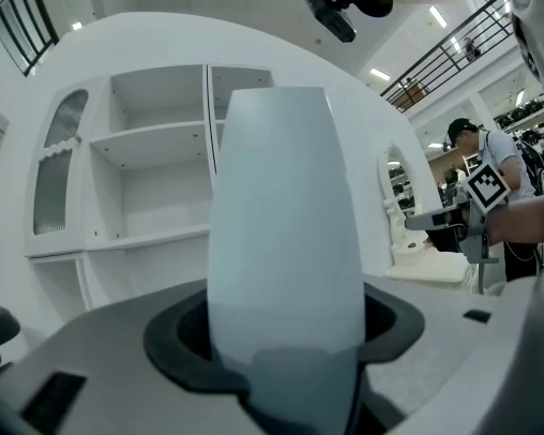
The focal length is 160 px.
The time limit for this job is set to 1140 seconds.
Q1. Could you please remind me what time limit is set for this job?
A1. The time limit for this job is 1140 seconds.

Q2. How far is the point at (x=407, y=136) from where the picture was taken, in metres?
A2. 1.288 m

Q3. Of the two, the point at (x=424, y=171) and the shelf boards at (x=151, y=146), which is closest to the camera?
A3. the shelf boards at (x=151, y=146)

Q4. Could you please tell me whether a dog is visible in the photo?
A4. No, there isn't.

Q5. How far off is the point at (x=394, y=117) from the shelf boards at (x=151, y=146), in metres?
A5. 2.119 m

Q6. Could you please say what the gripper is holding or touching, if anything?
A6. It appears to be holding a smooth, pale blue-white object that is tall and slightly tapered.

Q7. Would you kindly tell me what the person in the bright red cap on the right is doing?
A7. The cap is actually black rather than red, and the person wearing it is standing with their head bent down.

